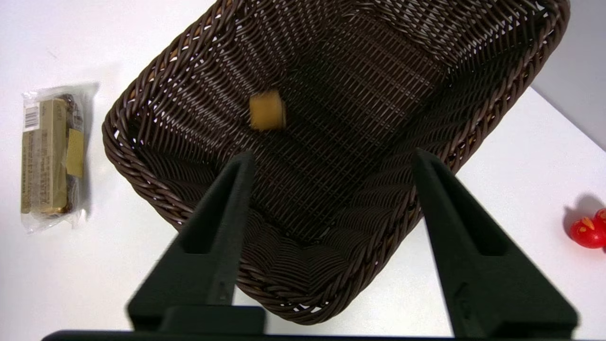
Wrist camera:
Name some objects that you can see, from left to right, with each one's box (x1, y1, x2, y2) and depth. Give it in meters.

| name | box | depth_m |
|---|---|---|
| brown wicker basket | [103, 0, 569, 324] | 0.333 |
| small orange block | [250, 90, 286, 131] | 0.298 |

